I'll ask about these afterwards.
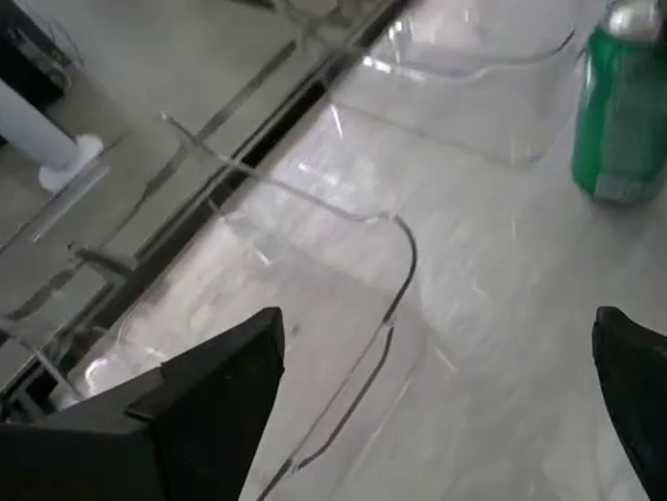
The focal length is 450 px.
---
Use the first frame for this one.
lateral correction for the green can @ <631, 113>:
Right
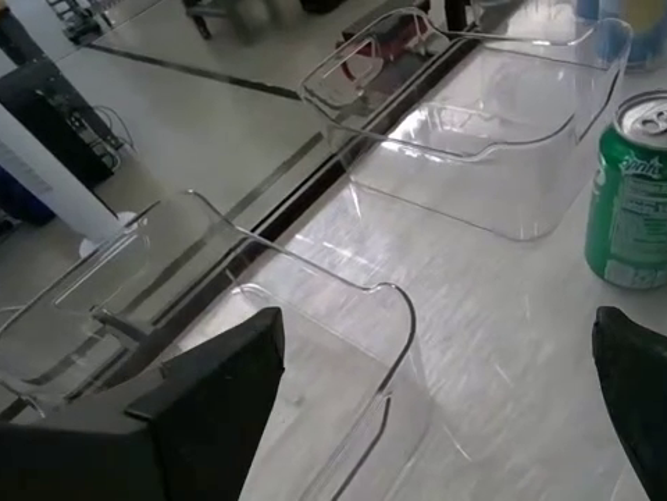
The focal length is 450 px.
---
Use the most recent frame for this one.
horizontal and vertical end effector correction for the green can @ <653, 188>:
Right: 12.5 cm / up: 0.7 cm
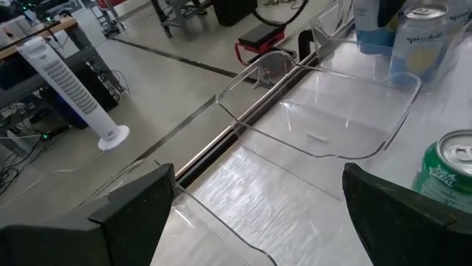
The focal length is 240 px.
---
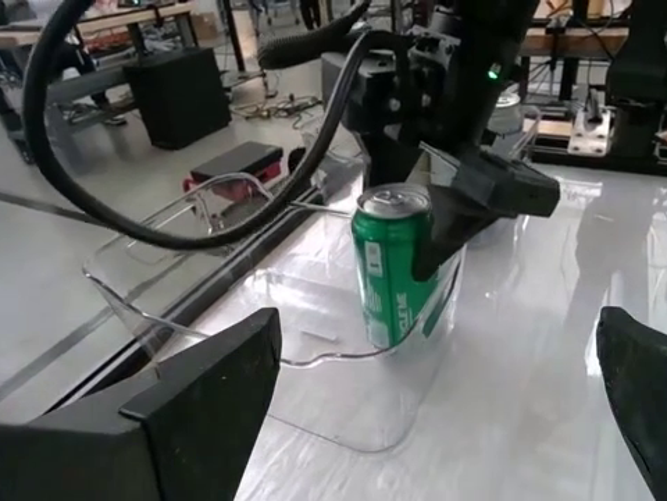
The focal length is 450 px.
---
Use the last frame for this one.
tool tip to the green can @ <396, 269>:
18.1 cm
